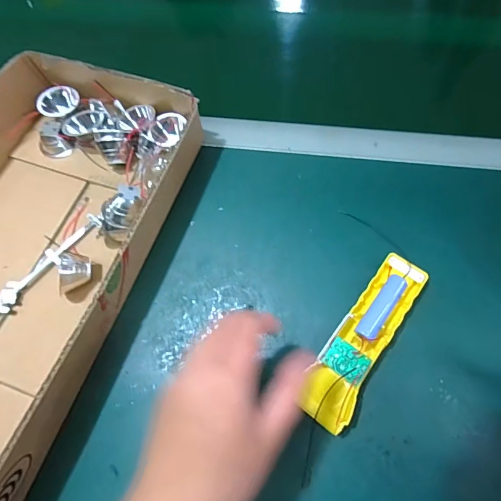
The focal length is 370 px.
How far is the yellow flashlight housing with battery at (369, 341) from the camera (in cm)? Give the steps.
Opposite edges: (405, 259), (316, 421)
Physical span ≈ 16.7 cm
Span in the image = √((405 − 316)² + (421 − 259)²) = 185 px
Distance from the camera = focal length × physical span ÷ span in the image = 370 × 16.7 ÷ 185 = 33.4 cm
